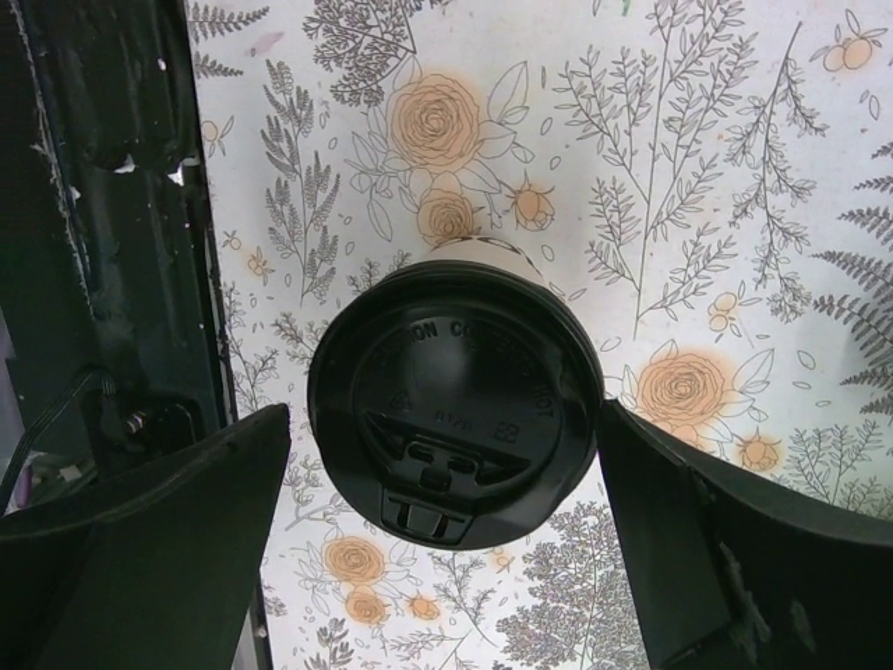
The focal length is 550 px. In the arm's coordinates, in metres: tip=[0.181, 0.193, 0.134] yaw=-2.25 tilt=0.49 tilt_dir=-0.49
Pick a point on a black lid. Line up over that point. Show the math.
Black lid: at (456, 391)
Spot straight below the gripper: (444, 402)
Error right in the picture ~ 0.003 m
Error up in the picture ~ 0.004 m
Picture right, in the arm's axes = (cos(yaw), sin(yaw)) = (cos(-2.25), sin(-2.25)) = (-0.628, -0.778)
Picture up, in the arm's axes = (-sin(yaw), cos(yaw)) = (0.778, -0.628)
Move = error right * picture right + error up * picture up = 0.003 * (-0.628, -0.778) + 0.004 * (0.778, -0.628) = (0.001, -0.005) m
New position = tip + move = (0.181, 0.193) + (0.001, -0.005) = (0.182, 0.188) m
Length of the move = sqrt(0.001**2 + (-0.005)**2) = 0.005 m
Already lined up (within 0.02 m)? 0.005 < 0.02, so yes
